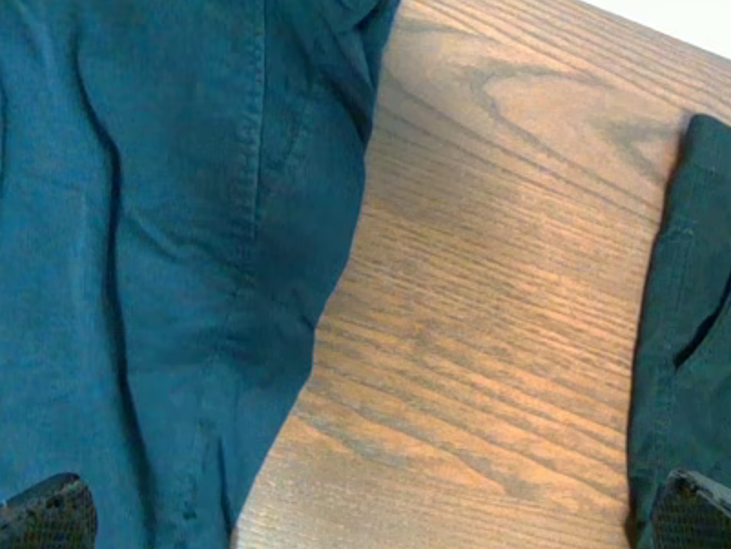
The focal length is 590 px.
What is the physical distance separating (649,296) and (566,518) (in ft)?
0.494

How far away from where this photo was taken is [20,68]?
25.5cm

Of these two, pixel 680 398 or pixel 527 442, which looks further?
pixel 680 398

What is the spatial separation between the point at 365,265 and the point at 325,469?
115 millimetres

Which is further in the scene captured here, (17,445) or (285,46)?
(285,46)

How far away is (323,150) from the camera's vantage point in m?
0.314

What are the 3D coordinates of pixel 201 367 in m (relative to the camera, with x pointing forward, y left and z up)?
(0.270, 0.075, -0.042)

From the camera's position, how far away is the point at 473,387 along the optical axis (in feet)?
1.101

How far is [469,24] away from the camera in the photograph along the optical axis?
16.05 inches

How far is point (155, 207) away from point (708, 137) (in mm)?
371

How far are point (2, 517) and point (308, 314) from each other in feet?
0.730

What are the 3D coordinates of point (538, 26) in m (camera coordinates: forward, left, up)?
(0.419, -0.122, 0.175)

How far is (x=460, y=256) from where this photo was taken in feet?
1.173

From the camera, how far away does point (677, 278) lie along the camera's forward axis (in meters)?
0.383

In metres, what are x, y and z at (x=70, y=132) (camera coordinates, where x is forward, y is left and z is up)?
(0.258, 0.127, 0.061)

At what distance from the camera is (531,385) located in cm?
34.3

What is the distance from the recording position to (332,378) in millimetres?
321

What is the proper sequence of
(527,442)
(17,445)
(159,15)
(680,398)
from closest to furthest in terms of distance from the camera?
(17,445), (159,15), (527,442), (680,398)

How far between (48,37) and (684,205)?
1.256ft

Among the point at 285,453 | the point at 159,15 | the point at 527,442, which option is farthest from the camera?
the point at 527,442

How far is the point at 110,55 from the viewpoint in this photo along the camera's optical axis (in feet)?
0.878

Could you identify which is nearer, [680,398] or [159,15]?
[159,15]

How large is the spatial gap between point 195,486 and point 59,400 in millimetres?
70
